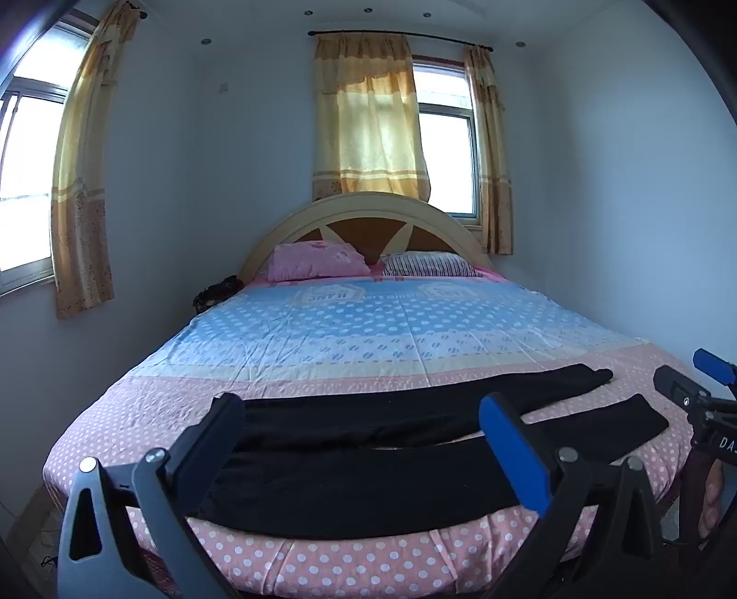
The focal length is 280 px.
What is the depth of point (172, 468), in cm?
6.0
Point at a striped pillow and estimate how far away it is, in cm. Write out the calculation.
Location: (408, 263)
Edges: (383, 263), (468, 264)
Apparent size = √((468 − 383)² + (264 − 263)²) = 85 px
Physical size ≈ 55.4 cm
Depth = focal length × physical size ÷ apparent size = 280 × 55.4 ÷ 85 = 182.5 cm
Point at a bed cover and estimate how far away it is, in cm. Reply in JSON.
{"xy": [367, 333], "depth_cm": 83.5}
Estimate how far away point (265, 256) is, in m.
2.000
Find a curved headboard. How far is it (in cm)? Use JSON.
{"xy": [380, 223], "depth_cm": 195.0}
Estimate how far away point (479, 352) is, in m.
0.688
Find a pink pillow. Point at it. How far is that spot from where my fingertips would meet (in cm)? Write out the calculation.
Where the fingertips would meet: pixel (359, 387), depth ≈ 13.1 cm
Pink pillow: pixel (298, 261), depth ≈ 159.7 cm
Ahead = object depth − fingertip depth = 159.7 − 13.1 = 146.6 cm
Right of the fingertips ≈ -35.8 cm
Down from the fingertips ≈ -34.6 cm
Distance = √(ahead² + right² + down²) = √(146.6² + (-35.8)² + (-34.6)²) = 154.8 cm
